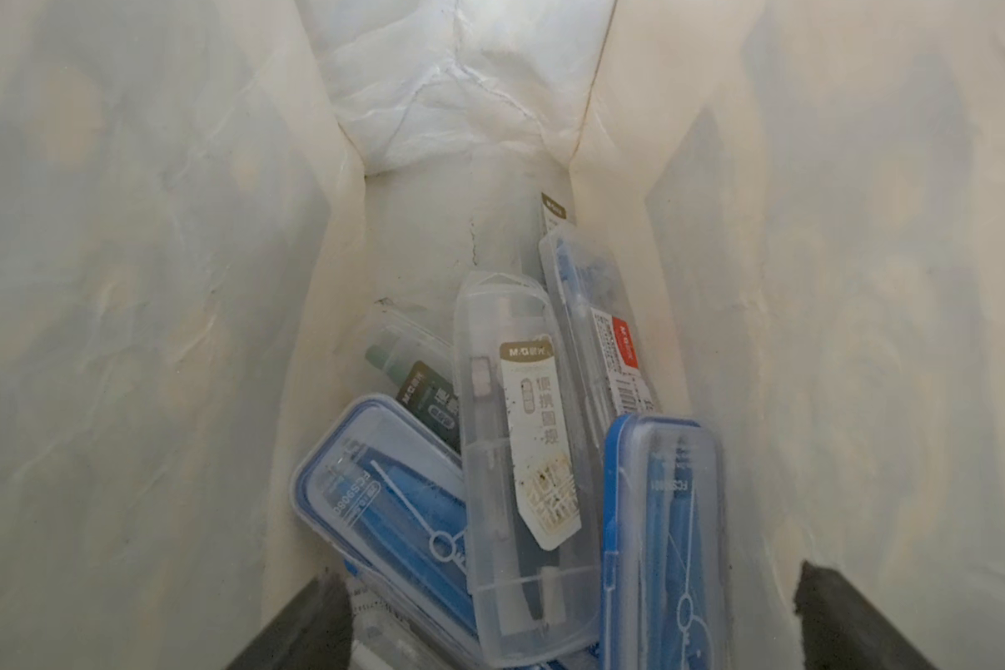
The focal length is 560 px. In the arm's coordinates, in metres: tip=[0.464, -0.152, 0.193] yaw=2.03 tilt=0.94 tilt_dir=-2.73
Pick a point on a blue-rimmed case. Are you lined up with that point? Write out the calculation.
Blue-rimmed case: pixel (662, 591)
Spot straight below the gripper: (551, 597)
Offset right in the picture ≈ 0.038 m
Offset up in the picture ≈ 0.002 m
Picture right, in the arm's axes = (cos(yaw), sin(yaw)) = (cos(2.03), sin(2.03)) = (-0.443, 0.896)
Picture up, in the arm's axes = (-sin(yaw), cos(yaw)) = (-0.896, -0.443)
Move = offset right × picture right + offset up × picture up = 0.038 × (-0.443, 0.896) + 0.002 × (-0.896, -0.443) = (-0.019, 0.033) m
New position = tip + move = (0.464, -0.152) + (-0.019, 0.033) = (0.445, -0.119) m
Length of the move = √((-0.019)² + 0.033²) = 0.038 m
Lined up (within 0.02 m)? 0.038 ≥ 0.02, so no
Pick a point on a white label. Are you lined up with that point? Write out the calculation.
White label: pixel (527, 480)
Spot straight below the gripper: (551, 597)
Offset right in the picture ≈ -0.009 m
Offset up in the picture ≈ 0.034 m
Picture right, in the arm's axes = (cos(yaw), sin(yaw)) = (cos(2.03), sin(2.03)) = (-0.443, 0.896)
Picture up, in the arm's axes = (-sin(yaw), cos(yaw)) = (-0.896, -0.443)
Move = offset right × picture right + offset up × picture up = -0.009 × (-0.443, 0.896) + 0.034 × (-0.896, -0.443) = (-0.026, -0.023) m
New position = tip + move = (0.464, -0.152) + (-0.026, -0.023) = (0.438, -0.175) m
Length of the move = √((-0.026)² + (-0.023)²) = 0.035 m
Lined up (within 0.02 m)? 0.035 ≥ 0.02, so no
